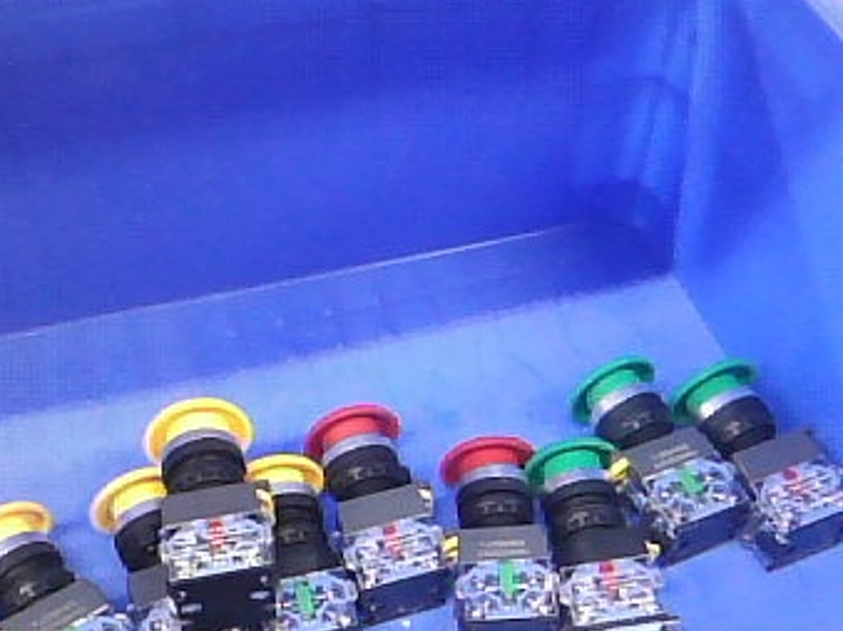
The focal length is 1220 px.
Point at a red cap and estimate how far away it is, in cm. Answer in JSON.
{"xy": [366, 416], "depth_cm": 46.5}
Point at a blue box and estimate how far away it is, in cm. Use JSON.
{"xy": [294, 165], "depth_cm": 49.2}
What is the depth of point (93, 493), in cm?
47.4
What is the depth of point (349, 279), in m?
0.547
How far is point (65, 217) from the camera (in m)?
0.476
